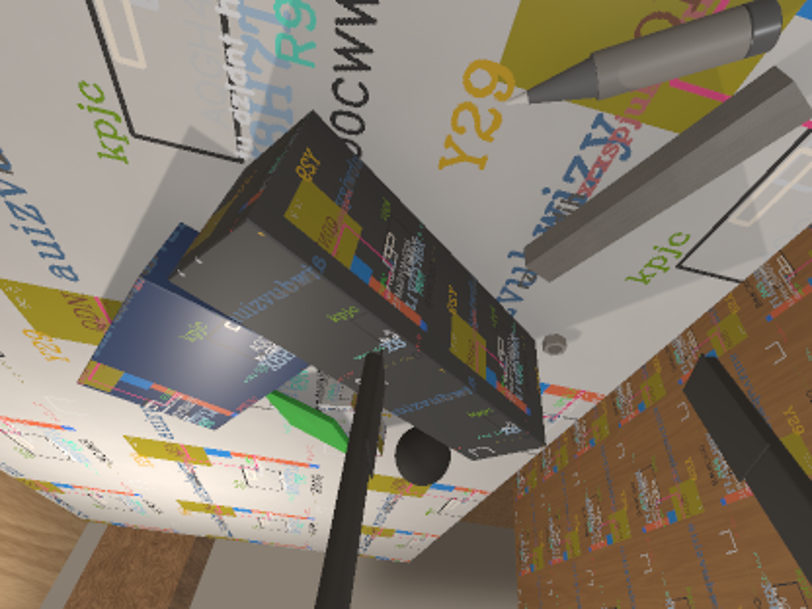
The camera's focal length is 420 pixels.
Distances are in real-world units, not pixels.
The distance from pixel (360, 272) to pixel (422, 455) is 293 mm.
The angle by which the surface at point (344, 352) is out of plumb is 90 degrees.
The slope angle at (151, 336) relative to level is 0 degrees.
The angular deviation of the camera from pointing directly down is 51 degrees.
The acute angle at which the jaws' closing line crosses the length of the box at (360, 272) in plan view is 52 degrees.
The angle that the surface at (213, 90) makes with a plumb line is 90 degrees.
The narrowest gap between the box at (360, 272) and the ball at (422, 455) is 122 mm.
